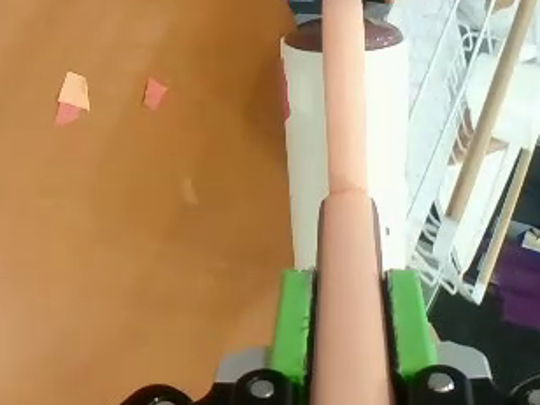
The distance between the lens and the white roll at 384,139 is 194 mm.
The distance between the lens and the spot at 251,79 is 644 mm.
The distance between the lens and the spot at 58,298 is 526 mm.
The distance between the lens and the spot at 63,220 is 500 mm.
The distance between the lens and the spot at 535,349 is 4570 mm.
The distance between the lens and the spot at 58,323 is 535 mm.
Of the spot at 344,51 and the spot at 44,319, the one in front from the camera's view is the spot at 344,51.
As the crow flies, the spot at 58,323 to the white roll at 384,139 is 427 mm.
